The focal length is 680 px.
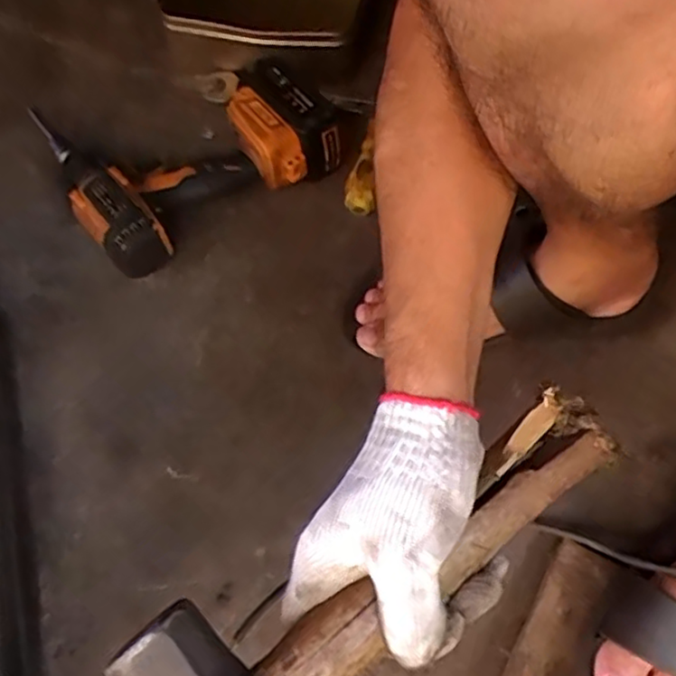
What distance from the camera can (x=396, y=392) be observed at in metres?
0.329

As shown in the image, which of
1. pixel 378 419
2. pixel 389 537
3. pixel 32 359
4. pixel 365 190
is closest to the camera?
pixel 389 537

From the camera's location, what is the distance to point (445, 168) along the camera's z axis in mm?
355

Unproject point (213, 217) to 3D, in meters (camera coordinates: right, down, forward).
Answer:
(-0.121, -0.118, 0.658)

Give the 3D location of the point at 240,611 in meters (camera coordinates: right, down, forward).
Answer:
(-0.070, 0.198, 0.490)

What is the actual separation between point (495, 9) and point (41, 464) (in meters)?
0.499

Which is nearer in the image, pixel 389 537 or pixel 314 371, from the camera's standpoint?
pixel 389 537

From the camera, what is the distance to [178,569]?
511 millimetres

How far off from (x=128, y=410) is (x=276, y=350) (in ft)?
0.449

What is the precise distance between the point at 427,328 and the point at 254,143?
0.379 meters

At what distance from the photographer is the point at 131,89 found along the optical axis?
0.954 m

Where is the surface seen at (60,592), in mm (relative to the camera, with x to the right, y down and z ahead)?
(-205, 187, 497)

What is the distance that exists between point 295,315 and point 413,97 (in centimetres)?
28.0

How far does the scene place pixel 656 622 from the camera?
431mm

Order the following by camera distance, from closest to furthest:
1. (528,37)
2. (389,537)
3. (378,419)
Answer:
(528,37) → (389,537) → (378,419)

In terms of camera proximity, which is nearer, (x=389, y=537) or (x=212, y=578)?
(x=389, y=537)

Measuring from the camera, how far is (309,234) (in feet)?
2.161

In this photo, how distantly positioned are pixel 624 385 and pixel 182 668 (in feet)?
1.405

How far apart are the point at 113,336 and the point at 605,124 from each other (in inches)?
19.52

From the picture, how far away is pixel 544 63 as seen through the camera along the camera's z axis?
0.685 feet

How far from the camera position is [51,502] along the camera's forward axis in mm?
535

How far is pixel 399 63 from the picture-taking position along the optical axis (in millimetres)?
375

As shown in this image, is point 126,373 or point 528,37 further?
point 126,373
